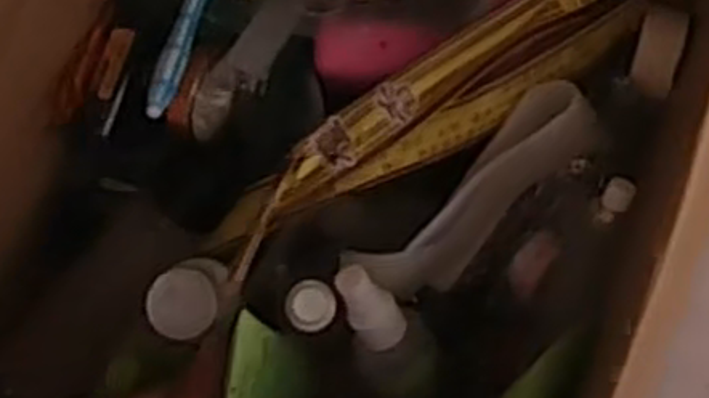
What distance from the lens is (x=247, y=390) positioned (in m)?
0.458

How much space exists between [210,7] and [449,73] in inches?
4.69

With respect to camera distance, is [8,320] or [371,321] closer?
[371,321]

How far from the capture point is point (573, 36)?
0.527 meters

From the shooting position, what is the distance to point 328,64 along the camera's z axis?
542mm

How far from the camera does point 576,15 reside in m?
0.523

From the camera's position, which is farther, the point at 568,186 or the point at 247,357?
the point at 568,186

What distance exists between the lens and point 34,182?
531mm

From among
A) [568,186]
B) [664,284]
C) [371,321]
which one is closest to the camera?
[664,284]

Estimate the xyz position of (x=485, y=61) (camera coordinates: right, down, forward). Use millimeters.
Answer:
(61, -63, 520)

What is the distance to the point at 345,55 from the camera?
53.9 centimetres

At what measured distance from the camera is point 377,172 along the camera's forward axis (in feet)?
1.720

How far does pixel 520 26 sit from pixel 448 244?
10.6 cm

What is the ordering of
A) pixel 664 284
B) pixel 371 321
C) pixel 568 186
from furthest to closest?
pixel 568 186 → pixel 371 321 → pixel 664 284

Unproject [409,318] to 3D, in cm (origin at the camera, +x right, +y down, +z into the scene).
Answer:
(2.5, 5.4, 51.7)

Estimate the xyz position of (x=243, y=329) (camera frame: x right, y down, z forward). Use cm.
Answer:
(-4.3, 5.1, 45.2)

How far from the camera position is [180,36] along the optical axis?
512mm

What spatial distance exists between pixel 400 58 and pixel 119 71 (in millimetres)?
131

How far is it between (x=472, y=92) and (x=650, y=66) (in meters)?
0.089

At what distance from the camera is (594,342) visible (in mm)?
506

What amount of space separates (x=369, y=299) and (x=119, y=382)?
0.360 feet

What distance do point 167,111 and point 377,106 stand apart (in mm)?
94

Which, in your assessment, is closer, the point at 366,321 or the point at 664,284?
the point at 664,284
